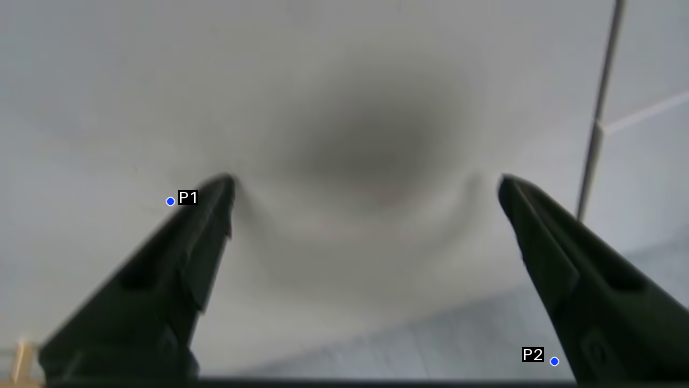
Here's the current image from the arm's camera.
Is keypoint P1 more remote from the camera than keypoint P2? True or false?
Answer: False
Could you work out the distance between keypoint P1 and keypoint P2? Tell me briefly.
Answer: Roughly 658 mm.
